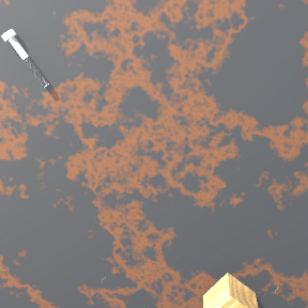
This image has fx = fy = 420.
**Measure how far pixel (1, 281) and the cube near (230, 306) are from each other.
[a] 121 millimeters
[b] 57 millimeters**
a

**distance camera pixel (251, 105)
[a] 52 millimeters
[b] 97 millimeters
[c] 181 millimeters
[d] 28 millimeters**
c

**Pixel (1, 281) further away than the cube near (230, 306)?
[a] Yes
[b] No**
a

